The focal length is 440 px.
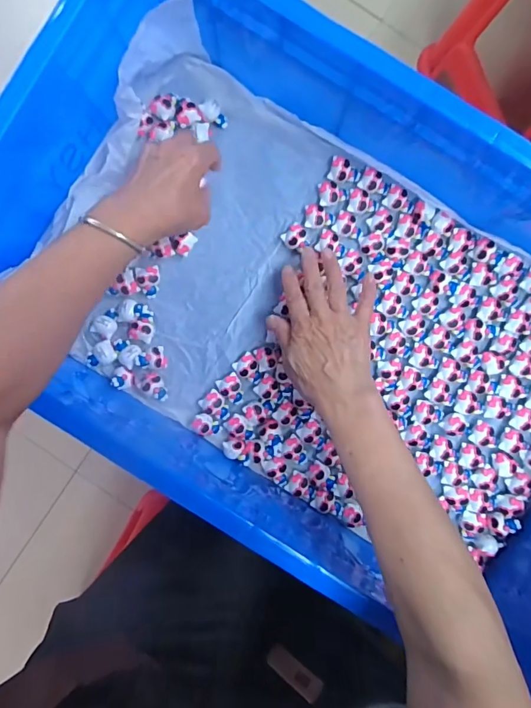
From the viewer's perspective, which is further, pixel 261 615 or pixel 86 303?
pixel 261 615

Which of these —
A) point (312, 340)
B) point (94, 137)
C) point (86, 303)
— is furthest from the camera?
point (94, 137)

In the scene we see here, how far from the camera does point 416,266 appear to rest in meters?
0.475

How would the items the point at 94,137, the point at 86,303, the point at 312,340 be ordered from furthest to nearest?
the point at 94,137 → the point at 312,340 → the point at 86,303

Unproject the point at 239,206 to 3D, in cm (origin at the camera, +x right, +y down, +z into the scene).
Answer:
(-2.9, -16.6, 49.1)

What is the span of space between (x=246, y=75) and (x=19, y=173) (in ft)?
0.834

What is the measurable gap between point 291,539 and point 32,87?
1.601ft

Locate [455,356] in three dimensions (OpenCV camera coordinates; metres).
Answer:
(0.209, 0.003, 0.481)

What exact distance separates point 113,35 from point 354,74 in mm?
226

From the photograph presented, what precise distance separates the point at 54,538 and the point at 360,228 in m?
0.972

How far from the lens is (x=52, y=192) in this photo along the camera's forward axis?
1.468 feet

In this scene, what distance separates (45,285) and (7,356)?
5.9cm

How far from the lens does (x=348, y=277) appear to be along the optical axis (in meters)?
0.486

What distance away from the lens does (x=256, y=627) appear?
1.513 ft

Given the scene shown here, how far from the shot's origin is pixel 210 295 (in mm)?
491

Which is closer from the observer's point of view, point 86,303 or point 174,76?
point 86,303

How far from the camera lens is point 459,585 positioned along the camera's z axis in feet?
0.952

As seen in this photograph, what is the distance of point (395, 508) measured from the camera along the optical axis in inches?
12.69

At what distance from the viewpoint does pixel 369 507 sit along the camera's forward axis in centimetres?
34.0

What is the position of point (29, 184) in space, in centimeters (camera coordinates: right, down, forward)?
(-22.4, -16.1, 41.6)

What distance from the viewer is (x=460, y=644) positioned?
0.891ft

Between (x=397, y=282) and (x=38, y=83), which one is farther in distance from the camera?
(x=397, y=282)

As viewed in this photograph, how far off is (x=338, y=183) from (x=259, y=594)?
454mm
